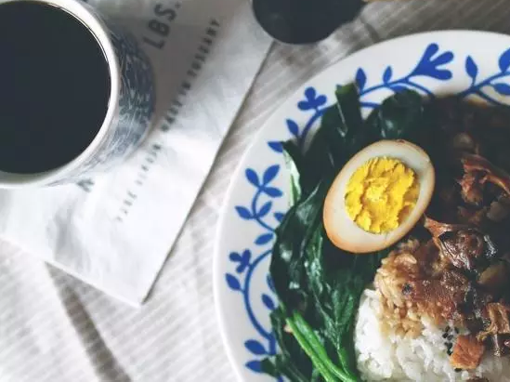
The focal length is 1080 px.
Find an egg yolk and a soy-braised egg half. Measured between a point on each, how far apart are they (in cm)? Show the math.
Egg yolk: at (381, 194), depth ≈ 45.9 cm
Soy-braised egg half: at (378, 196), depth ≈ 46.0 cm
Difference across the image ≈ 0.1 cm
Depth difference = 46.0 − 45.9 = 0.1 cm
Straight-line distance = √(difference across the image² + depth difference²) = √(0.1² + 0.1²) = 0.1 cm
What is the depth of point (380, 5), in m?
0.488
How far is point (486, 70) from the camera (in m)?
0.463
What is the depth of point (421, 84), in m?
0.469
